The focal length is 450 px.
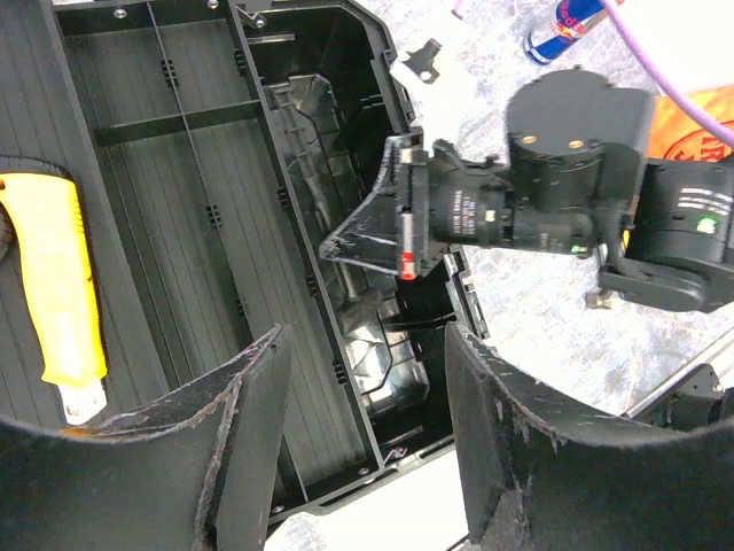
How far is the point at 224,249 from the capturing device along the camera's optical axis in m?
0.324

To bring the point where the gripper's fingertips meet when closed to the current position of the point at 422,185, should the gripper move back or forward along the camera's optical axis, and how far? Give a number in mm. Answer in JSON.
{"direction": "forward", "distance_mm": 146}

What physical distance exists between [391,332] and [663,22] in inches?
25.92

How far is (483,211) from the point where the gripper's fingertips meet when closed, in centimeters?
17.6

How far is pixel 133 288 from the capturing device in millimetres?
234

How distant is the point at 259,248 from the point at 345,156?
215mm

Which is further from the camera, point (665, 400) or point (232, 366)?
point (665, 400)

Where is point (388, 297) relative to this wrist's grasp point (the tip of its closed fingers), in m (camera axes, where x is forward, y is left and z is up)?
(0.349, -0.018, -0.004)

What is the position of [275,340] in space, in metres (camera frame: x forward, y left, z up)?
(0.129, 0.028, -0.018)

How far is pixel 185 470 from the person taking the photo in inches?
2.48

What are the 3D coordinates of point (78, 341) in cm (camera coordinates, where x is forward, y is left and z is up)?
(23.4, 15.6, -3.4)

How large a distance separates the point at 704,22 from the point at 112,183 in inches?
31.81

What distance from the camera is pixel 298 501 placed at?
305 millimetres

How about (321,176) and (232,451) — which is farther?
(321,176)

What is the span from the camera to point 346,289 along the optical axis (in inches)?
18.99

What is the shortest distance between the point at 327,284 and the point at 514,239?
0.229 m

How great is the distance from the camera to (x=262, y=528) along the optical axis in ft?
0.356

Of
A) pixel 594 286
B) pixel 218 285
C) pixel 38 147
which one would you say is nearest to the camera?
pixel 38 147

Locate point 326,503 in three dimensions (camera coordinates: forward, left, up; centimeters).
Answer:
(32.0, 3.4, -16.2)

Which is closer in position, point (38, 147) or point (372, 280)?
point (38, 147)

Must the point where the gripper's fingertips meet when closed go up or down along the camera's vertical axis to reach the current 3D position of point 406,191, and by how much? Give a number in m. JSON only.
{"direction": "up", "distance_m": 0.078}

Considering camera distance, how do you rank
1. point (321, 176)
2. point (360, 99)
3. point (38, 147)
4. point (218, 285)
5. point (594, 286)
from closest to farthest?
point (38, 147), point (218, 285), point (360, 99), point (321, 176), point (594, 286)

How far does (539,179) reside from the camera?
0.784ft

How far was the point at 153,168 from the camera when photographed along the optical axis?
1.039ft

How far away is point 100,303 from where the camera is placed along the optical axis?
252mm

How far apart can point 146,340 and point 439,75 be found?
23.4cm

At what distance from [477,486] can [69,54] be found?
370 millimetres
